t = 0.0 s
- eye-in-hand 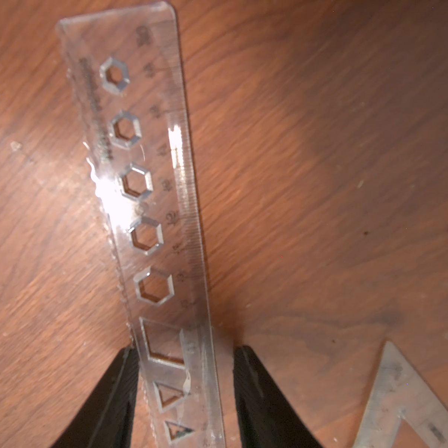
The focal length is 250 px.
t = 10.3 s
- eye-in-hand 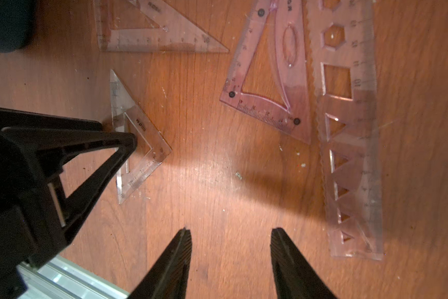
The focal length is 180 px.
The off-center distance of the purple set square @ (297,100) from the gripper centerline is 40 mm right.
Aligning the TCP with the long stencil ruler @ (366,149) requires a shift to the right.
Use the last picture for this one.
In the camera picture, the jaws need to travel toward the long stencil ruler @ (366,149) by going up.
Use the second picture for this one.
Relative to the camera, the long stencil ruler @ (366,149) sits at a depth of 106 mm.
